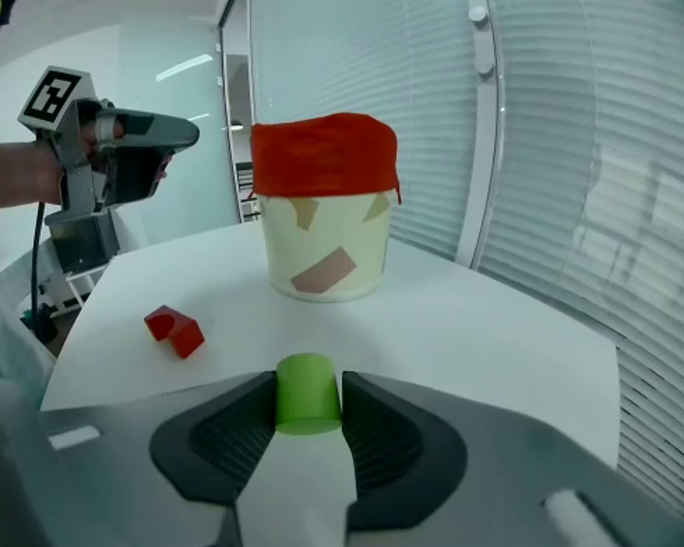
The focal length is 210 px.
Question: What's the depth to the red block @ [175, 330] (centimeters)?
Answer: ~15.7 cm

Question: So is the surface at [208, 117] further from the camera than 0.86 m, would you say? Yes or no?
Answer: Yes

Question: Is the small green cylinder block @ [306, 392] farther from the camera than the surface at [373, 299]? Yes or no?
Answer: No

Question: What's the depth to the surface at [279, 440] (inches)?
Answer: ~4.6 in

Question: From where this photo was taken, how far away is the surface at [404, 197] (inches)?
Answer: ~18.7 in

